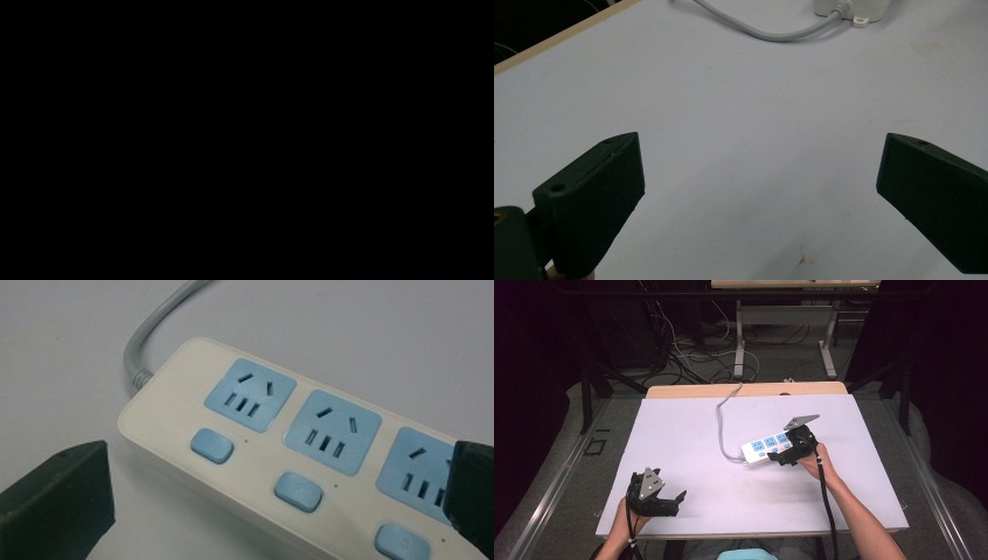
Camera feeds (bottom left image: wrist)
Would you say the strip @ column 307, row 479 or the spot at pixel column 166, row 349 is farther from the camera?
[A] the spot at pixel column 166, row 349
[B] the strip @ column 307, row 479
[A] the spot at pixel column 166, row 349

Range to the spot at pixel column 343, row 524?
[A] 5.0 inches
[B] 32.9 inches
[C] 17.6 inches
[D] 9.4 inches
[A] 5.0 inches

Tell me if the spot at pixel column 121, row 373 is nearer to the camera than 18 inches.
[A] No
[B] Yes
[B] Yes

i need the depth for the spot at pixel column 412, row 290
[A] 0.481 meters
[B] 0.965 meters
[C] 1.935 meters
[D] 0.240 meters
[D] 0.240 meters

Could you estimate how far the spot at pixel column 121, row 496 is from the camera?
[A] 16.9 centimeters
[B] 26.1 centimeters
[A] 16.9 centimeters

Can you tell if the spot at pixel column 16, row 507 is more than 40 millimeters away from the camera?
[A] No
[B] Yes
[B] Yes

